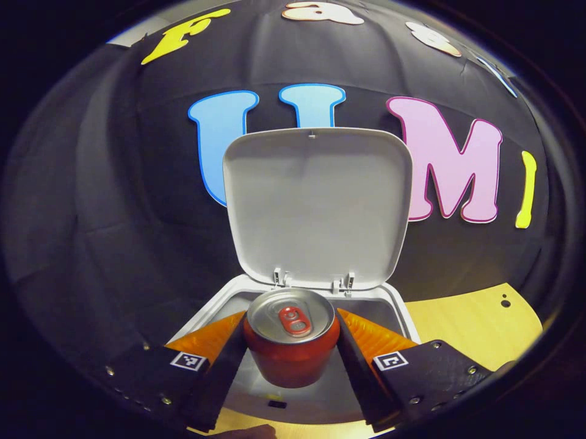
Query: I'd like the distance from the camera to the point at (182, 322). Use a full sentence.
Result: Measured from the camera, the point at (182, 322) is 54.9 centimeters away.
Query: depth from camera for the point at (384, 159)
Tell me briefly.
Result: The depth of the point at (384, 159) is 16.4 centimeters.
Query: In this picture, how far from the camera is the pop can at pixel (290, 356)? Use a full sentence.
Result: Measured from the camera, the pop can at pixel (290, 356) is 8.2 centimeters away.
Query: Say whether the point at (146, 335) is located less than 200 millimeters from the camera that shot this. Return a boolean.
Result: false
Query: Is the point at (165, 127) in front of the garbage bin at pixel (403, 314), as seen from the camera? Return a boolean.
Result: false
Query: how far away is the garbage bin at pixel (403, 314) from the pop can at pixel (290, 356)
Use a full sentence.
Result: From the pop can at pixel (290, 356) to the garbage bin at pixel (403, 314) it is 13.8 centimeters.
